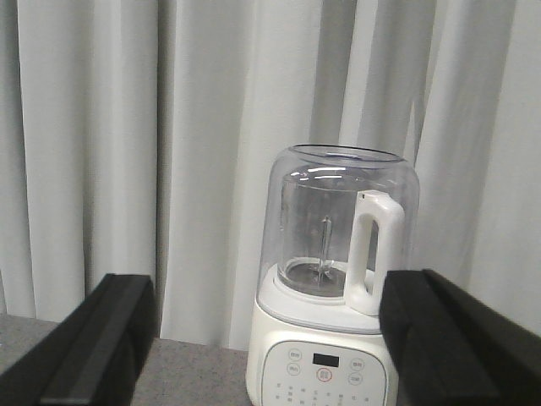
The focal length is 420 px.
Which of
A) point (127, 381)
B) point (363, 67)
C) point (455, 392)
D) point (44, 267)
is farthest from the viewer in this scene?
point (44, 267)

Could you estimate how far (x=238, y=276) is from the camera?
697 mm

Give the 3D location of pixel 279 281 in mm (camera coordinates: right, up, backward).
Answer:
(12, -128, -582)

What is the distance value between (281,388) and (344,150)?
324mm

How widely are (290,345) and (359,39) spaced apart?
1.442ft

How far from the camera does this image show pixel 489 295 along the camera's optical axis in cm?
66.0

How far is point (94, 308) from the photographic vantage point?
93 millimetres

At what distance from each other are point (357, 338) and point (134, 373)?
1.434ft

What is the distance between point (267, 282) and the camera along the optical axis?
58.7 centimetres

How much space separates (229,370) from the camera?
669 millimetres

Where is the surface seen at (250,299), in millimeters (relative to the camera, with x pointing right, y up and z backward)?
(-33, -184, -697)

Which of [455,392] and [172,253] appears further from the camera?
[172,253]

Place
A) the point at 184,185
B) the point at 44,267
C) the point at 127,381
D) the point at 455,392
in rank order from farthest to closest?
the point at 44,267, the point at 184,185, the point at 127,381, the point at 455,392

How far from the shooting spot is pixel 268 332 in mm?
517

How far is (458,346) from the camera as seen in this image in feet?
0.259

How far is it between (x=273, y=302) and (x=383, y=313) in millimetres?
446

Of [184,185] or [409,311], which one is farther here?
[184,185]

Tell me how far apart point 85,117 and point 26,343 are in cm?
38.7

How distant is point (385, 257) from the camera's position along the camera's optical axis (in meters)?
0.500

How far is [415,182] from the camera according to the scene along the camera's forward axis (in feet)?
1.717

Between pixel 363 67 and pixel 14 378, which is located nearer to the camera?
pixel 14 378

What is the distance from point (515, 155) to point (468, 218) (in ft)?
0.372

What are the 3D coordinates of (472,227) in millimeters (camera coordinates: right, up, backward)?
(312, -60, -654)
